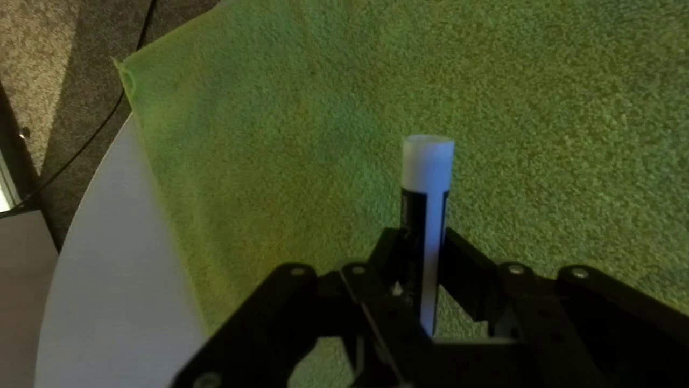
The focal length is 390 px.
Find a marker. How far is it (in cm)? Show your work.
Position in the image: (427, 149)
Edge pixels: (401, 233), (443, 236)
Apparent span = √((443 - 401)² + (236 - 233)²) = 42 px
Physical span ≈ 1.6 cm
Depth = focal length · physical span / apparent span = 390 · 1.6 / 42 = 14.9 cm
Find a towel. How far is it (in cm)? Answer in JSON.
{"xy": [283, 90], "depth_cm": 21.3}
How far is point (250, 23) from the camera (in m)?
0.210
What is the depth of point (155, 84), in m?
0.245
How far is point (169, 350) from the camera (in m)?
0.308
